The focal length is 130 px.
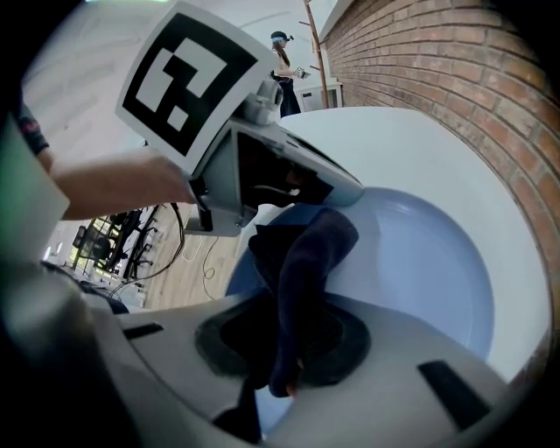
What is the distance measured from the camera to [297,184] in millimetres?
106

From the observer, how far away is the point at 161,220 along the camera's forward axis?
197.4cm

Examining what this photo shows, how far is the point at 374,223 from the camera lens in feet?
0.42

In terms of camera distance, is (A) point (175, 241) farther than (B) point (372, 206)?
Yes

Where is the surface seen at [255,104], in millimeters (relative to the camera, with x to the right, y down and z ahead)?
(-17, -73, 65)

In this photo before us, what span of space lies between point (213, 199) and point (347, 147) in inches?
11.09

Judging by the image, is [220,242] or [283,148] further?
[220,242]

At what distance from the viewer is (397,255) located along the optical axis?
0.11 meters

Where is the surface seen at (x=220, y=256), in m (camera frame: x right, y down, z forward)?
(-0.603, 0.332, 1.167)

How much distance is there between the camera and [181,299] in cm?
103.9

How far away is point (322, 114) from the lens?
38.8 centimetres

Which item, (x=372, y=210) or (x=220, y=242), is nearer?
(x=372, y=210)

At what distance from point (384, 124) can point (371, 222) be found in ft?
1.21

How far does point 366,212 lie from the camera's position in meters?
0.13

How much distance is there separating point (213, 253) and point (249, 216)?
130.3cm

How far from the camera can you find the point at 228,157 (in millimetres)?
67

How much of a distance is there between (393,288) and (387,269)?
2.0 centimetres

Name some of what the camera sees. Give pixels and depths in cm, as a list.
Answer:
- cloth [306,255]: 7.9 cm
